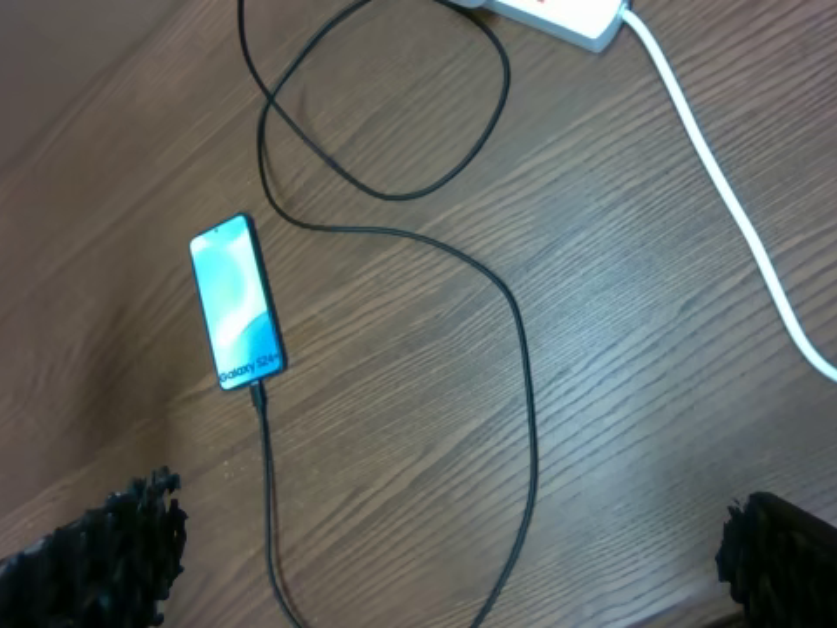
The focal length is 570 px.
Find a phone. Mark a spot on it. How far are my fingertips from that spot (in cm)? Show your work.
Where the fingertips would meet: pixel (464, 520), depth ≈ 9.5 cm
Phone: pixel (239, 314), depth ≈ 53.0 cm
Ahead = object depth - fingertip depth = 53.0 - 9.5 = 43.5 cm
Right of the fingertips ≈ -21.2 cm
Down from the fingertips ≈ -3.2 cm
Distance = √(ahead² + right² + down²) = √(43.5² + (-21.2)² + (-3.2)²) = 48.5 cm
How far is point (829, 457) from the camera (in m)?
0.371
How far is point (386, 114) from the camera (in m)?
0.506
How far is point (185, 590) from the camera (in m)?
0.534
